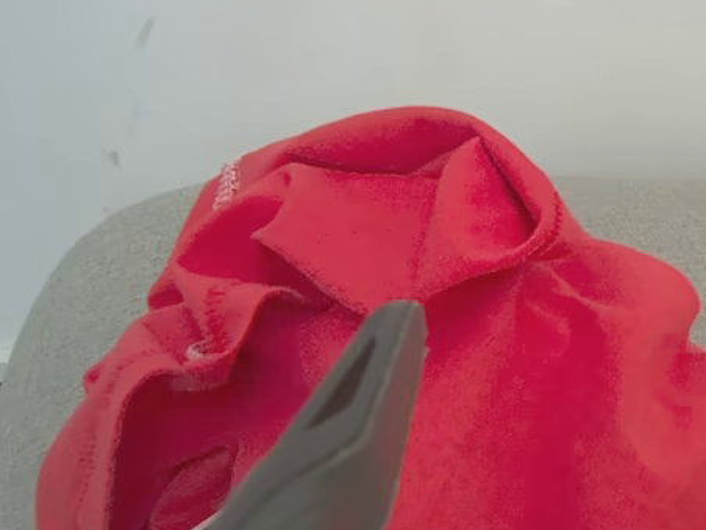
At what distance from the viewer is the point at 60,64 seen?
1.749 ft

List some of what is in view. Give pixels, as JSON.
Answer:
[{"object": "red clothing", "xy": [411, 229]}]

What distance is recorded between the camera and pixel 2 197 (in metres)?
0.600

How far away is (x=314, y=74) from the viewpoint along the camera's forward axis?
1.722 ft

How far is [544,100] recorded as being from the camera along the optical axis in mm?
525

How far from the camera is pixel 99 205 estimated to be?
1.966 ft

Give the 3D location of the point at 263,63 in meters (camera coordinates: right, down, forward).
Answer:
(-0.052, -0.125, 0.523)

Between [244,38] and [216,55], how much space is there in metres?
0.021

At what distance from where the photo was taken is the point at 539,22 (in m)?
0.488

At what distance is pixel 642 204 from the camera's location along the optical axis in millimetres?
377

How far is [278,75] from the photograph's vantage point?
52.8 cm

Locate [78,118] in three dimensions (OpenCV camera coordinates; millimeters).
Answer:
(-164, -91, 556)
